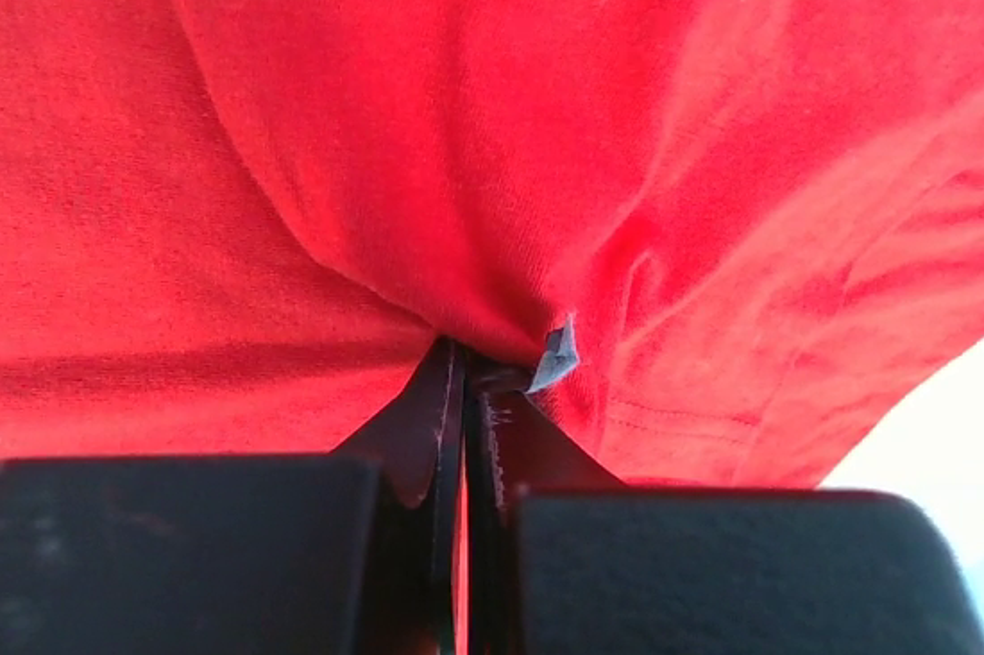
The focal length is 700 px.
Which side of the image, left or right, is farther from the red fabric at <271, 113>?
right
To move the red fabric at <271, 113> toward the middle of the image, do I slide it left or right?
right
